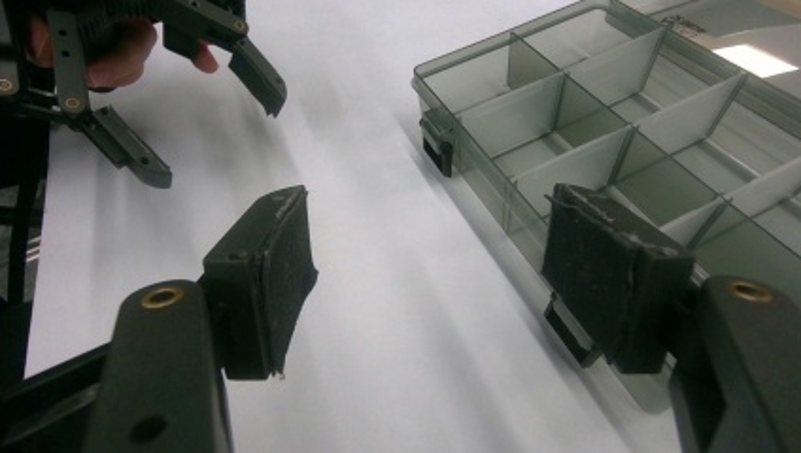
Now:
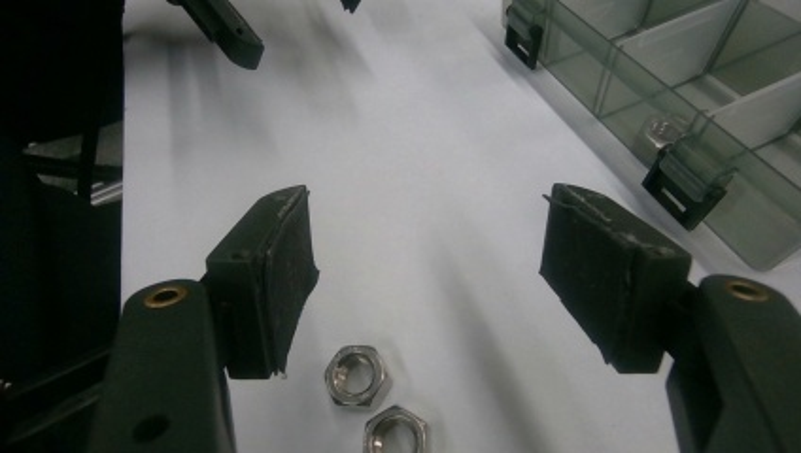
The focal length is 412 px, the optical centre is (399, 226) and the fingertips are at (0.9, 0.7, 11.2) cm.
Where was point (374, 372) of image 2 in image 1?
out of view
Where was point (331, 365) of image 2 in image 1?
out of view
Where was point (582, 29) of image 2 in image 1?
[482, 158]
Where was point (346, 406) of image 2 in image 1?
out of view
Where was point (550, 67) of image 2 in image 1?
[465, 173]
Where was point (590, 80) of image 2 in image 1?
[496, 201]
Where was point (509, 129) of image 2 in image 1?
[423, 243]
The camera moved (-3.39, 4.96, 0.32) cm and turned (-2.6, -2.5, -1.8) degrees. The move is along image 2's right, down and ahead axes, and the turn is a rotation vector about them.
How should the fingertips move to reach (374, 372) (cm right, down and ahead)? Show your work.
Same point in image 1: out of view, so can't triangulate
Estimated depth: about 14.4 cm
Right of the camera = (x - centre x) * depth / focal length = (374 - 399) * 14.4 / 412 = -0.9 cm
Down from the camera = (y - centre y) * depth / focal length = (372 - 226) * 14.4 / 412 = 5.1 cm
From the fingertips = (right, down, depth) - fingertips = (-0.9, 5.1, 14.4) - (0.9, 0.7, 11.2) = (-1.8, 4.4, 3.2) cm
Between the fingers? no
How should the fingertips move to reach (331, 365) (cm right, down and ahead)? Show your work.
Same point in image 1: out of view, so can't triangulate
Estimated depth: about 14.8 cm
Right of the camera = (x - centre x) * depth / focal length = (331 - 399) * 14.8 / 412 = -2.4 cm
Down from the camera = (y - centre y) * depth / focal length = (365 - 226) * 14.8 / 412 = 5.0 cm
From the fingertips = (right, down, depth) - fingertips = (-2.4, 5.0, 14.8) - (0.9, 0.7, 11.2) = (-3.3, 4.3, 3.6) cm
Between the fingers? no
